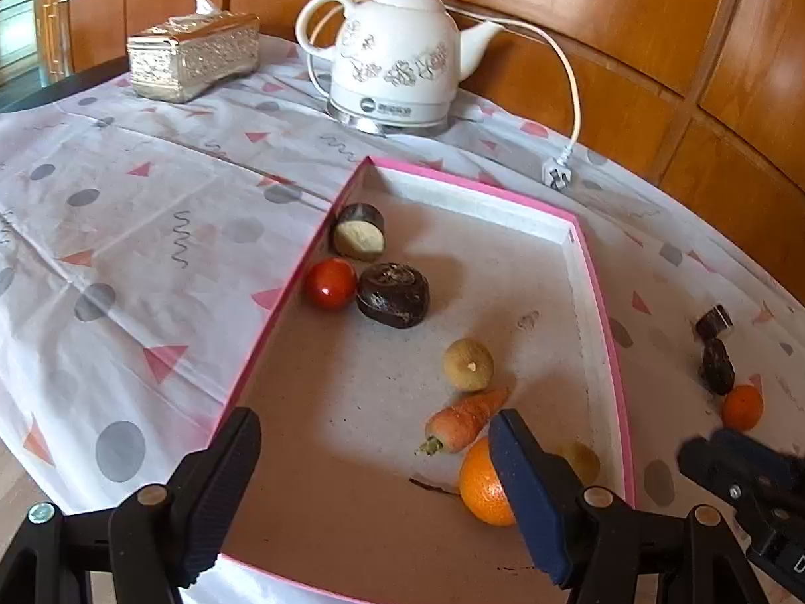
Q: Would a robot be mistaken if it reported that the tomato near column 331, row 283 appears right of the carrot in the camera image?
A: yes
Q: Would the camera flash's light be stronger by the time it reached the carrot than at the white kettle?
A: yes
Q: Is it false that the tomato near column 331, row 283 is closer to the camera than the white kettle?
A: no
